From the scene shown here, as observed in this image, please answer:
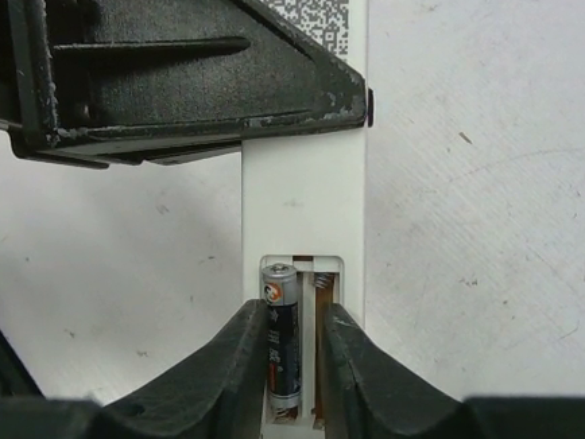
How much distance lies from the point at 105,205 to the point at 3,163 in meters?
0.096

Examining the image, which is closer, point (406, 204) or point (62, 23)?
point (62, 23)

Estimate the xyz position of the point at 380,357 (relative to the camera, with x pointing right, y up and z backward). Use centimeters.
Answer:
(1.7, -2.6, -9.9)

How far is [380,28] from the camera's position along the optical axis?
0.446m

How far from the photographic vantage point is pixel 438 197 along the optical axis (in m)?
0.387

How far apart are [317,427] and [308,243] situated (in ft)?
0.201

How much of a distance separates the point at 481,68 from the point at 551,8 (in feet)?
0.282

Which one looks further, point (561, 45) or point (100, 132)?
point (561, 45)

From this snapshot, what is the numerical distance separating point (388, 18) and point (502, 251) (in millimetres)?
217

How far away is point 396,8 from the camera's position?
1.487 ft

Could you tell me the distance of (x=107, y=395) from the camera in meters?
0.349

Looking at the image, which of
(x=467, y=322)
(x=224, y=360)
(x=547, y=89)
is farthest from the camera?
(x=547, y=89)

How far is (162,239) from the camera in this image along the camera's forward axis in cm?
38.9

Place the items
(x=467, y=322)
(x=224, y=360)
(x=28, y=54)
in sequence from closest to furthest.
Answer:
(x=224, y=360) → (x=28, y=54) → (x=467, y=322)

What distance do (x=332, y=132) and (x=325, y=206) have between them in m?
0.022

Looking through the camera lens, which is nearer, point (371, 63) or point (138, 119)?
point (138, 119)

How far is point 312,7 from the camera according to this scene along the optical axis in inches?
6.35

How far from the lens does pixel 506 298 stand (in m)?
0.356

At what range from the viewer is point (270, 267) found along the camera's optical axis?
0.155 metres

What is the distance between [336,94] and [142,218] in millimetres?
276

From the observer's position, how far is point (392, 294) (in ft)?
1.190

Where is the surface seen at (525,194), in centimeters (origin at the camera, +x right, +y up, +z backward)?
(17.0, 1.8, -38.4)

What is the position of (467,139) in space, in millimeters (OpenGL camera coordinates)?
(133, 61, -403)
